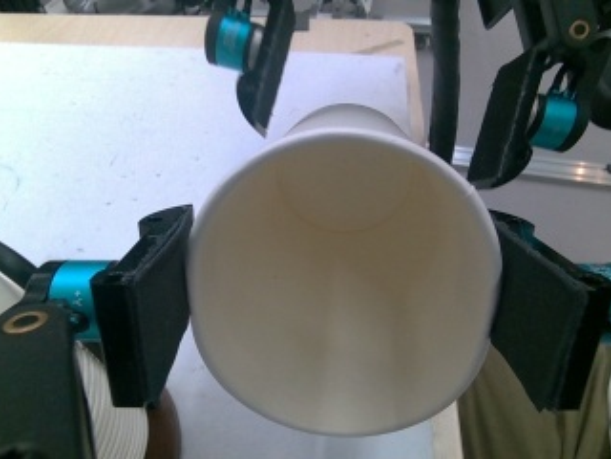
What distance is the spot at pixel (x=526, y=295) from the camera at? A rough figure will do. Don't use digits.
Three inches
What depth would a depth sensor at the camera report for the spot at pixel (x=552, y=165)? A rough figure will do. Don't use digits.
Forty-five inches
I want to know how far the spot at pixel (x=6, y=362) is from the spot at pixel (x=552, y=165). A rough figure will do. Don't use digits.
Fifty-one inches
Depth-wise, the spot at pixel (x=6, y=362) or the spot at pixel (x=581, y=50): which comes first?
The spot at pixel (x=6, y=362)
What's the camera's distance to the spot at pixel (x=65, y=43)? A rough figure will do. Don't use digits.
Eighteen inches
